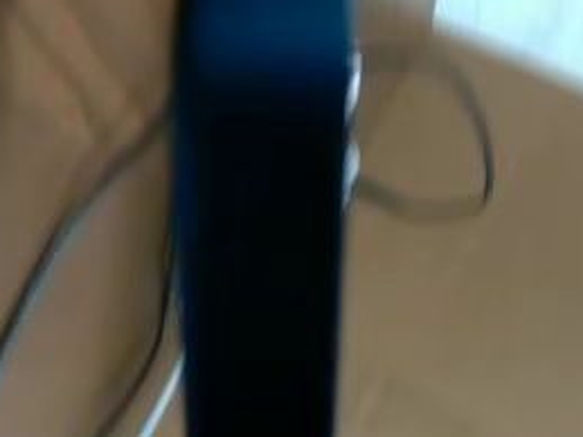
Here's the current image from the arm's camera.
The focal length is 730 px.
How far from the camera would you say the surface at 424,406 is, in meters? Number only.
0.853
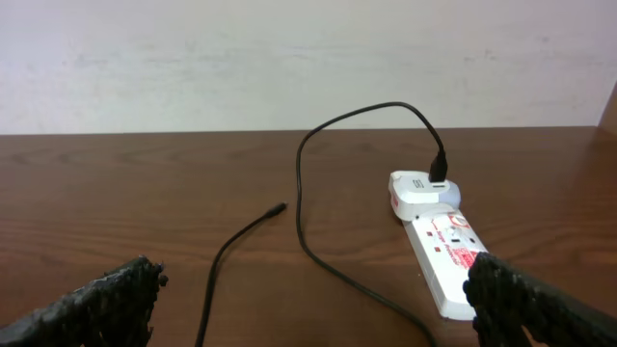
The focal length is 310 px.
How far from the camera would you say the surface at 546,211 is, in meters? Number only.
0.383
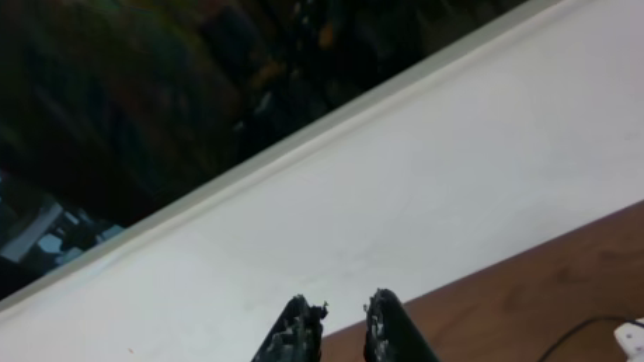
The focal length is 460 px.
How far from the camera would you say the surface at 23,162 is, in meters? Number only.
0.811
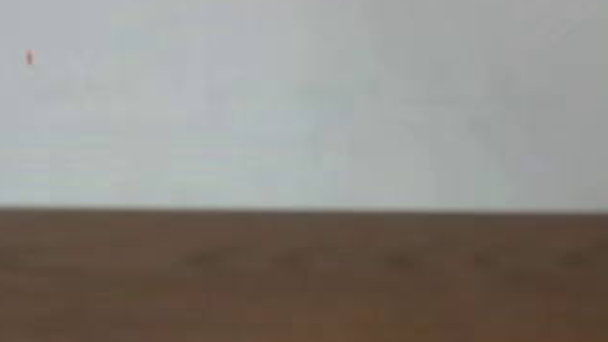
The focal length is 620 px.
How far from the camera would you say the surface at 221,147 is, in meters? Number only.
0.684
